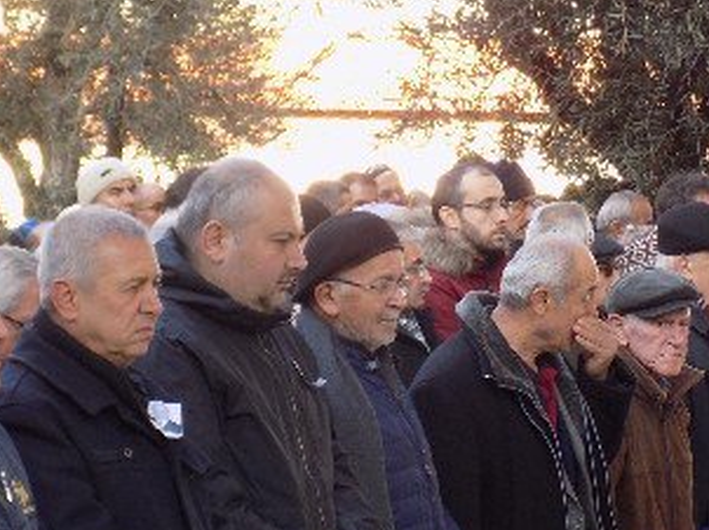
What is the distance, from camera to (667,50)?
44.6 ft

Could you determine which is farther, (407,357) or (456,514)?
(407,357)

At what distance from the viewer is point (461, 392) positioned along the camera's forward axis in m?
6.29

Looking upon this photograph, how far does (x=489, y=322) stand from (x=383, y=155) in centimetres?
1026

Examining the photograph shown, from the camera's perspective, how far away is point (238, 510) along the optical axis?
5.26m

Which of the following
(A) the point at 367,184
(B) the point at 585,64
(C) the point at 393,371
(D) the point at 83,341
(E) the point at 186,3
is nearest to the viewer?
(D) the point at 83,341

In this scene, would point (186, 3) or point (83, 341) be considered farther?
point (186, 3)

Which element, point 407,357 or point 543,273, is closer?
point 543,273

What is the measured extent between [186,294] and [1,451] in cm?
95

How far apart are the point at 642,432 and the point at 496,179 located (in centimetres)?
198

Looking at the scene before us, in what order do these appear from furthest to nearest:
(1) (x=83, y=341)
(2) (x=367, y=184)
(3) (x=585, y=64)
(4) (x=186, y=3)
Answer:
(4) (x=186, y=3), (3) (x=585, y=64), (2) (x=367, y=184), (1) (x=83, y=341)

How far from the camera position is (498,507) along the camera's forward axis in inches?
248

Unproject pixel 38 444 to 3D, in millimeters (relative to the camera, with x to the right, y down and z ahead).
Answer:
(-657, 373, 4831)

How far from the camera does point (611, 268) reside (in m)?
8.24

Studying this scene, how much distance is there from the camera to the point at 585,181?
14322 millimetres

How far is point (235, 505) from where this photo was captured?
5.26 meters

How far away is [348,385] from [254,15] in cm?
1190

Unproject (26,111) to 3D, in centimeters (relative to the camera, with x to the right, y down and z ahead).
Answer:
(-250, -117, 1786)

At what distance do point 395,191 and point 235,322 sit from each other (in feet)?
17.8

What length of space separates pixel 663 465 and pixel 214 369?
2.06m

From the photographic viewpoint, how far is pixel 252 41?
58.0 ft

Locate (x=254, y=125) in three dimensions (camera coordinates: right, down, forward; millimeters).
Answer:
(-775, -1083, 18182)

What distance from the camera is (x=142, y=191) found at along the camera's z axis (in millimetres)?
9266
